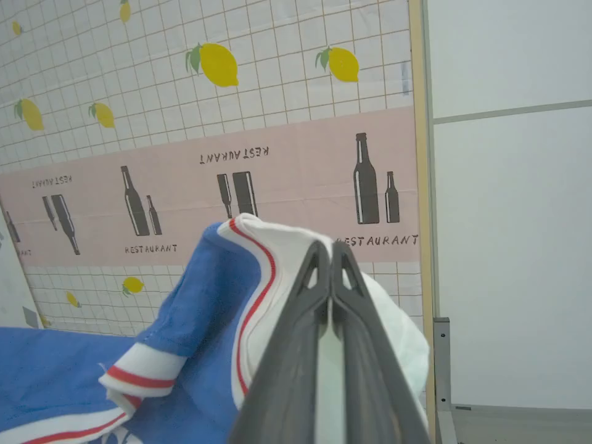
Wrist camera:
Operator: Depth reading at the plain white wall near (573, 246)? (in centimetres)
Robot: 66.3 centimetres
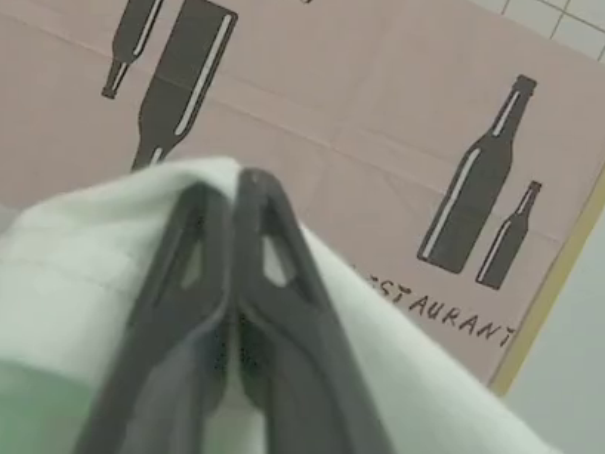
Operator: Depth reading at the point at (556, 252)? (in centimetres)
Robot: 70.1 centimetres
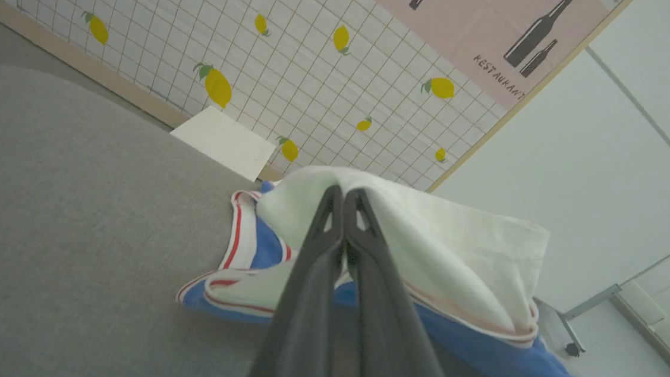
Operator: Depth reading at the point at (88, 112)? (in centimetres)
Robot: 30.9 centimetres
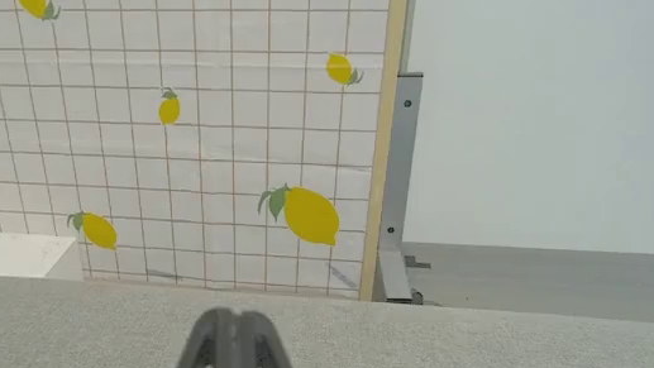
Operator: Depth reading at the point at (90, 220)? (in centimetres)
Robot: 95.1 centimetres
